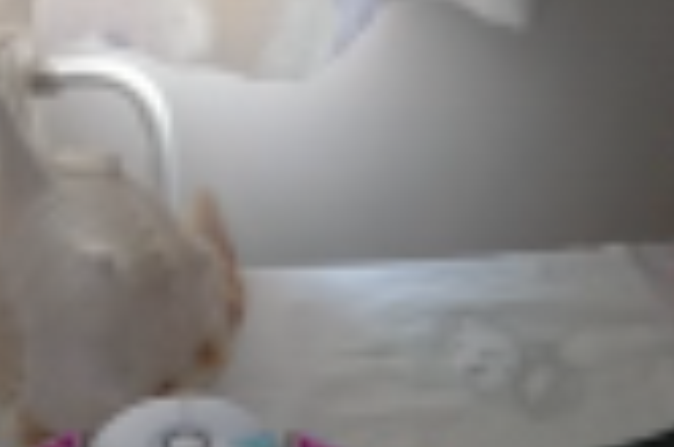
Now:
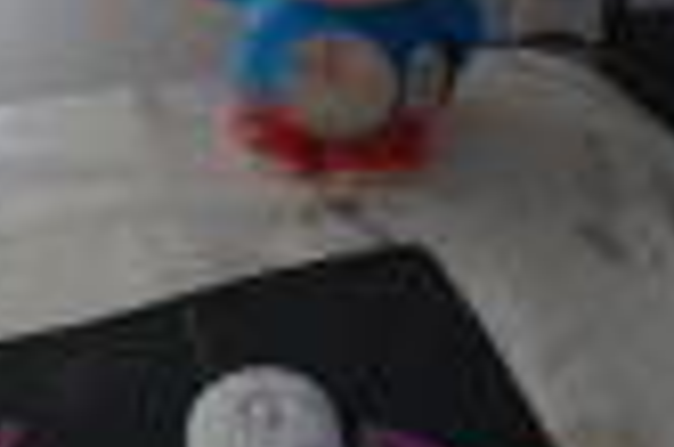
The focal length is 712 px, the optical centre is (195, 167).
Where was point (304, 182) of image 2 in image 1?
out of view
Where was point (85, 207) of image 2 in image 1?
[629, 345]
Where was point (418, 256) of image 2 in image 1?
out of view
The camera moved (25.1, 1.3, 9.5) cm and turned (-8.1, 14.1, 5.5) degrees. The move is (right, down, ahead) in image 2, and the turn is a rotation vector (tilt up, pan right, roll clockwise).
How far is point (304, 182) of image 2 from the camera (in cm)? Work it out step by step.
Same point in image 1: out of view, so can't triangulate
Depth ≈ 38.9 cm
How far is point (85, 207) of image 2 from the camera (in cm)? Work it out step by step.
Same point in image 1: (629, 345)
Lens distortion: too large to triangulate
Depth ≈ 38.1 cm
